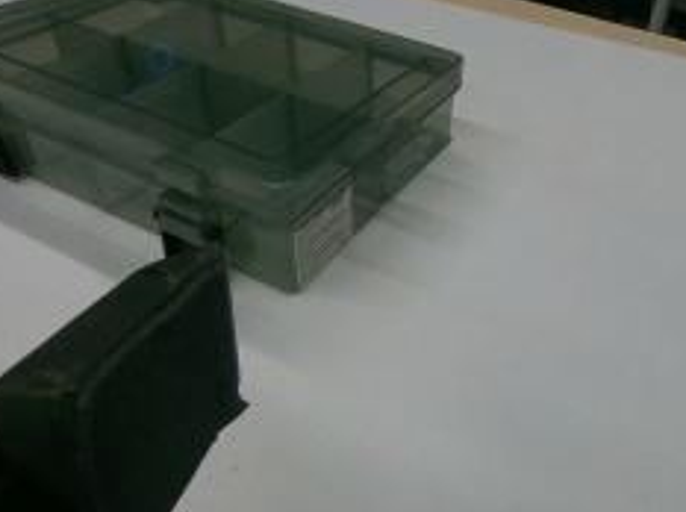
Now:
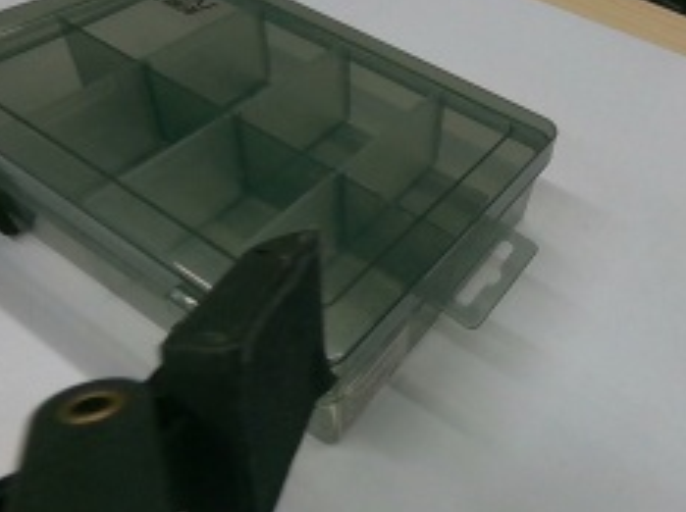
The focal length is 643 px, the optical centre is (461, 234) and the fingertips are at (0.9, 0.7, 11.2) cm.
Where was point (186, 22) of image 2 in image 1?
[154, 8]
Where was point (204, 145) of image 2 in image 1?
[176, 83]
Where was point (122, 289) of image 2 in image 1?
[114, 208]
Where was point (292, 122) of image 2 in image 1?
[247, 67]
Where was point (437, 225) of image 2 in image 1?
[360, 116]
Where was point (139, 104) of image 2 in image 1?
[118, 68]
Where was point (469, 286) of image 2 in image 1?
[395, 160]
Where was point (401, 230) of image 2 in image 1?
[330, 121]
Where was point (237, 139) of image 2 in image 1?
[201, 80]
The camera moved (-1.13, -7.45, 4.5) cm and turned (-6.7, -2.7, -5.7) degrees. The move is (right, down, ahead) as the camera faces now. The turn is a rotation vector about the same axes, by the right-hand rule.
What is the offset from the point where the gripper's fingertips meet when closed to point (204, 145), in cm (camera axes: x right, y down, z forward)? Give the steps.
Match in image 1: (176, 83)
Lens distortion: small
Corrected for the turn = (176, 83) rotated by (6.7, 2.7, 5.7) degrees = (222, -22)
Disparity in y = -22 - 145 = -167 px
Pixels from centre = -22 - 234 = -256 px
Depth = (focal length · move down - pixels from centre · move ahead) / disparity = (643 · (-7.45) - (-256) · 4.5) / (-167) = (-4790.35 - (-1152)) / (-167) = -3638.35 / (-167) = 21.8 cm
Right of the camera = (x - centre x) · depth / focal length = (204 - 461) · 21.8 / 643 = -8.7 cm
Down from the camera = (y - centre y) · depth / focal length = (145 - 234) · 21.8 / 643 = -3.0 cm
From the fingertips = (right, down, depth) - fingertips = (-8.7, -3.0, 21.8) - (0.9, 0.7, 11.2) = (-9.6, -3.7, 10.6) cm
Between the fingers? no
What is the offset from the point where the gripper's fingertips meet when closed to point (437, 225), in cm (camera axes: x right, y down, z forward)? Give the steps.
Match in image 1: (360, 116)
Lens distortion: small
Corrected for the turn = (360, 116) rotated by (6.7, 2.7, 5.7) degrees = (405, 29)
Disparity in y = 29 - 225 = -196 px
Pixels from centre = 29 - 234 = -205 px
Depth = (focal length · move down - pixels from centre · move ahead) / disparity = (643 · (-7.45) - (-205) · 4.5) / (-196) = (-4790.35 - (-922.5)) / (-196) = -3867.85 / (-196) = 19.7 cm
Right of the camera = (x - centre x) · depth / focal length = (437 - 461) · 19.7 / 643 = -0.7 cm
Down from the camera = (y - centre y) · depth / focal length = (225 - 234) · 19.7 / 643 = -0.3 cm
From the fingertips = (right, down, depth) - fingertips = (-0.7, -0.3, 19.7) - (0.9, 0.7, 11.2) = (-1.6, -1.0, 8.5) cm
Between the fingers? no
